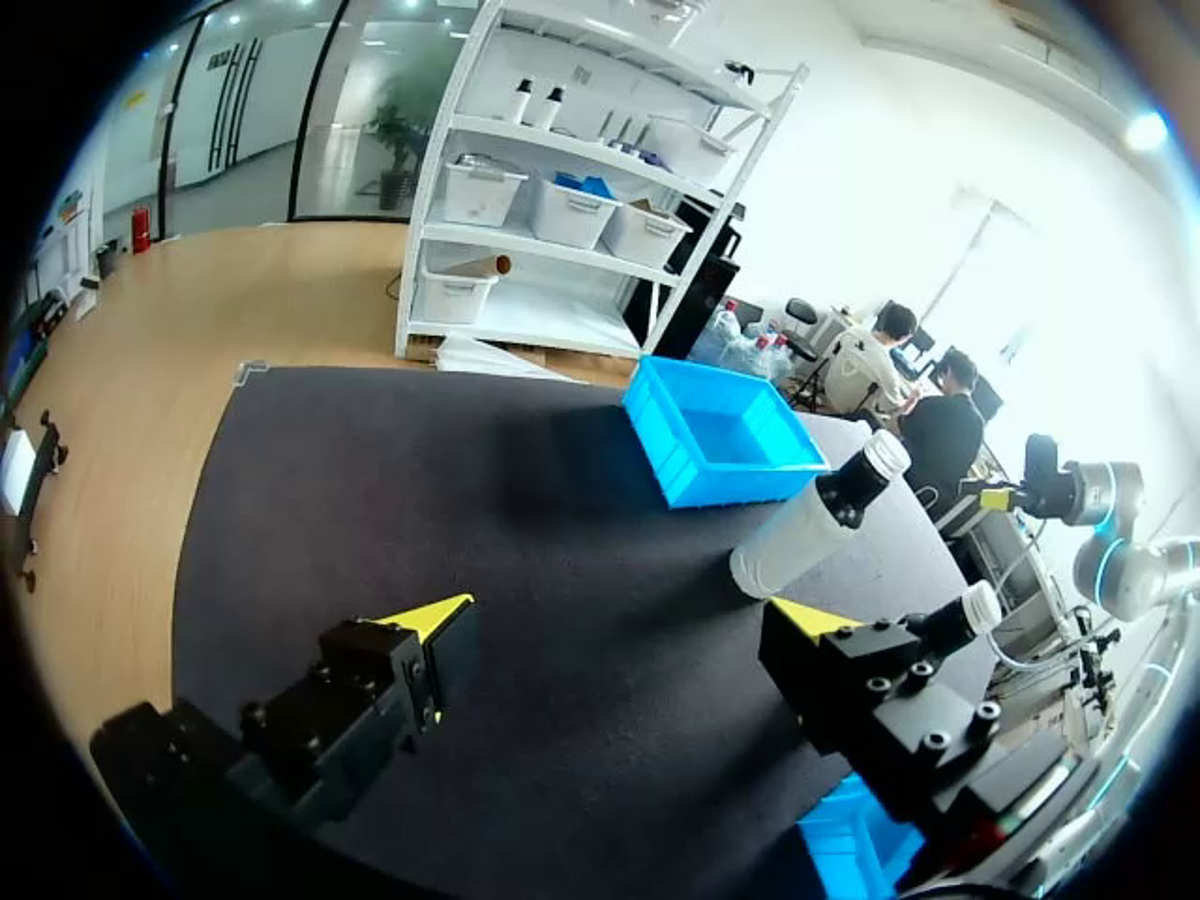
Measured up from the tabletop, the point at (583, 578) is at 0.0 cm.
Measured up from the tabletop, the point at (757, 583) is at 1.8 cm.
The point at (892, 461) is 19.0 cm above the tabletop.
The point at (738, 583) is 0.0 cm above the tabletop.
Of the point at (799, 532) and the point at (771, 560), the point at (771, 560) is lower.
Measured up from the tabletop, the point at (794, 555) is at 7.1 cm.
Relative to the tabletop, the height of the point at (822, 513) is 12.1 cm.
